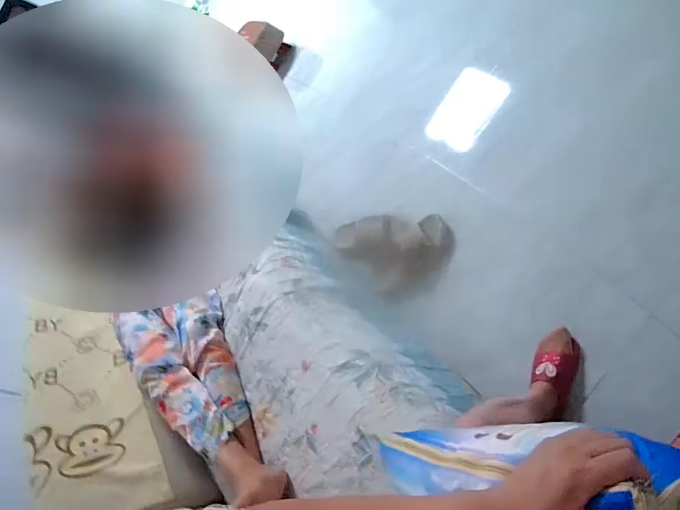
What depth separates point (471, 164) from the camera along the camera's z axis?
4.066 feet

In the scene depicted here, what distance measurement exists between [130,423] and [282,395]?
22.34 inches

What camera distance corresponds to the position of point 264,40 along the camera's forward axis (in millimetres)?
2099

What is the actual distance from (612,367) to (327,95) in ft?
5.375

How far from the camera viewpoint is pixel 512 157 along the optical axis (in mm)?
1141

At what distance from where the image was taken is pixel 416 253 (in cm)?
119.3

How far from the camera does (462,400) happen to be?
0.778 m

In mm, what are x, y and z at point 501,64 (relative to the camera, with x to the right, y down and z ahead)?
(528, -655, 1335)

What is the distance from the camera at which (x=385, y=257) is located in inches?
48.73

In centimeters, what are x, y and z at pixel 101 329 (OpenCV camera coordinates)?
(-81.6, 23.9, 133.5)

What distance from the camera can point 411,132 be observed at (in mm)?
1517

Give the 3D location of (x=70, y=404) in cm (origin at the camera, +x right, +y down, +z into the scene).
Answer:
(-81.8, 42.7, 109.6)

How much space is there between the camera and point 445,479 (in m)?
0.375

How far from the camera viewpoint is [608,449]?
0.772 feet

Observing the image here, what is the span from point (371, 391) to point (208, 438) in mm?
383

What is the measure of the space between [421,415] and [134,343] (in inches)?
30.46
